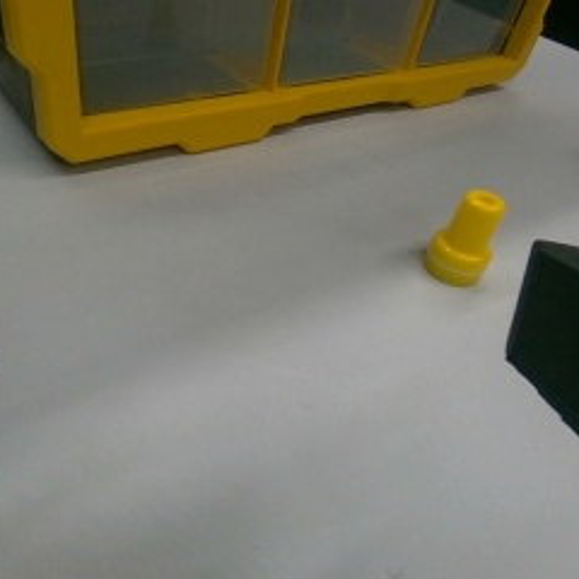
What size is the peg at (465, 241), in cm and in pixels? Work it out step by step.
Physical span ≈ 4.4 cm
Opposite edges: (445, 283), (491, 190)
Span in pixels = √((491 − 445)² + (283 − 190)²) = 104 px
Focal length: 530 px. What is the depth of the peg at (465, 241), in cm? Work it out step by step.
Depth = focal length × physical span ÷ span in pixels = 530 × 4.4 ÷ 104 = 22.4 cm
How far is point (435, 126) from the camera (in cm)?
36.8
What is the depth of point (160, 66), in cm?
26.4
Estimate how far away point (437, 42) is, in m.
0.370
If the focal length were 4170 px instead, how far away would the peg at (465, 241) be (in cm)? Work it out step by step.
Depth = focal length × physical span ÷ span in pixels = 4170 × 4.4 ÷ 104 = 176.4 cm
